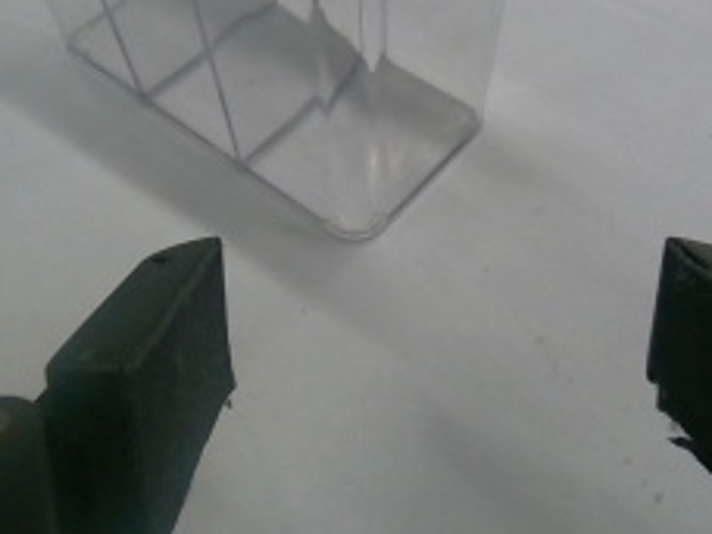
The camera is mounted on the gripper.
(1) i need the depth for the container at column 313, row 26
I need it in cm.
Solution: ~12.9 centimeters.
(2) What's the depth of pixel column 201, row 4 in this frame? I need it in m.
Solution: ~0.150 meters.
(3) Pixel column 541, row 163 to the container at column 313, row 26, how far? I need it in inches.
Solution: ~3.4 inches.
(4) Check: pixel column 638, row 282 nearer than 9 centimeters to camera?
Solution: No.
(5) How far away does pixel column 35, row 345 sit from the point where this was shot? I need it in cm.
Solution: ~16.6 centimeters.
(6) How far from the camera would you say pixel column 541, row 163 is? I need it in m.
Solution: ~0.189 meters.
